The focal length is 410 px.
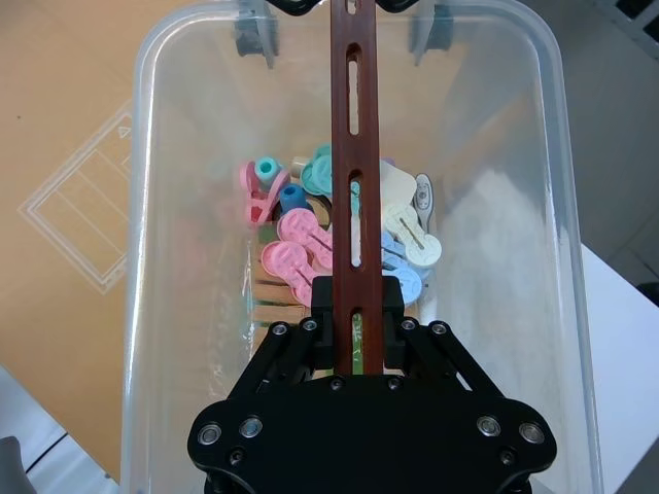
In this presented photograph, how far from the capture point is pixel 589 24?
3.552 ft

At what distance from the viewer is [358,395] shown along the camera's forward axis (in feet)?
0.389

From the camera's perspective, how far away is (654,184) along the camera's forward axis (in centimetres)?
105.5

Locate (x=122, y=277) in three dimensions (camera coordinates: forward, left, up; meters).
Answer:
(0.470, 0.241, -0.035)

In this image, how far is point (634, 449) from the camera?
0.411m

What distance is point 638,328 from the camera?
17.02 inches

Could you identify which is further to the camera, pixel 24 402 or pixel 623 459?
pixel 24 402

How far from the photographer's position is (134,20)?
50.1 cm

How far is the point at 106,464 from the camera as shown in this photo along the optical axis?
44.3cm

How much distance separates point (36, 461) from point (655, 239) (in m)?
1.393

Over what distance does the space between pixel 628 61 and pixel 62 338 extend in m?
1.410

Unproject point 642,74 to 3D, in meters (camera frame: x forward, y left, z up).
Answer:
(1.072, -0.841, 0.463)

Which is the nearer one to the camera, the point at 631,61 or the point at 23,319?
the point at 23,319

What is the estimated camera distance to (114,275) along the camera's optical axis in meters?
0.470

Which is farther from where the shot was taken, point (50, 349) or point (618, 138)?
point (618, 138)

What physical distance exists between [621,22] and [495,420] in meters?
1.408

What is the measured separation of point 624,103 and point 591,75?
114 mm

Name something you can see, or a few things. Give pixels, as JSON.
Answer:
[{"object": "red-brown handle", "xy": [353, 155]}]
